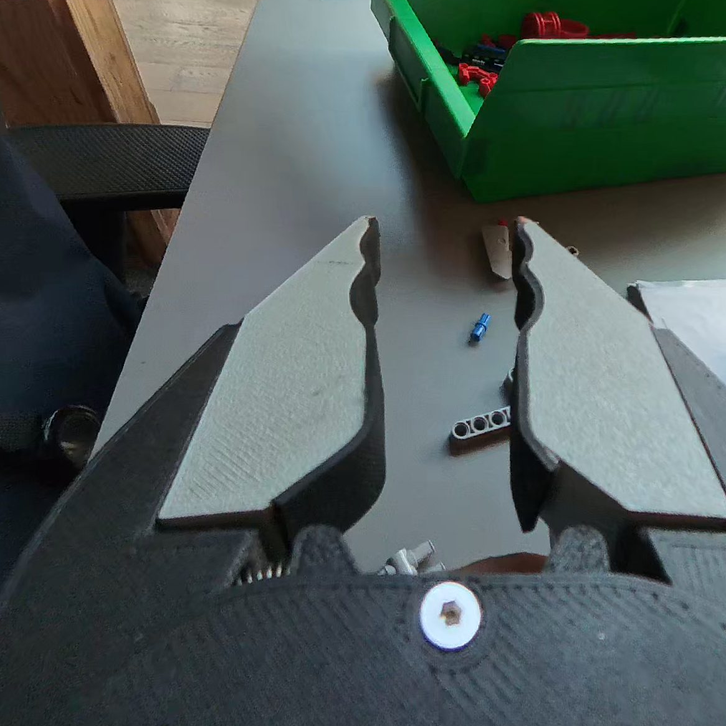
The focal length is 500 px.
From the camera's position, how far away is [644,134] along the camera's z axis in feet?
0.793

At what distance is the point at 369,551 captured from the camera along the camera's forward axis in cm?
18.9

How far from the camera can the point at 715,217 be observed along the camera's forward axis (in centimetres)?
27.1

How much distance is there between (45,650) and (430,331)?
0.186 m

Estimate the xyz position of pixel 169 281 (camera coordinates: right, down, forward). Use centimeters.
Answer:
(-8.6, -4.0, 24.7)

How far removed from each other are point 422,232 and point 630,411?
0.677 feet

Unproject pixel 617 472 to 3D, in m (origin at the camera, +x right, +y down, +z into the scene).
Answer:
(0.035, 0.015, 0.067)

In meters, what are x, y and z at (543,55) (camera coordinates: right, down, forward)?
(0.077, -0.131, 0.185)

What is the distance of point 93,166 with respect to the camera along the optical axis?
40.3cm

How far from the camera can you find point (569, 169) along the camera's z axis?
0.258 meters

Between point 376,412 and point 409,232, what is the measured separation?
20.1cm

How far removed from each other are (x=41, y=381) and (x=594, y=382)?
0.826ft

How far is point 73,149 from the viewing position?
0.410 m

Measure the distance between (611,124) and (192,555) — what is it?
26.5 cm

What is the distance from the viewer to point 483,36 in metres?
0.360

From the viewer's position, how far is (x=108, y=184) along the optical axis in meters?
0.395

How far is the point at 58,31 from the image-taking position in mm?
772
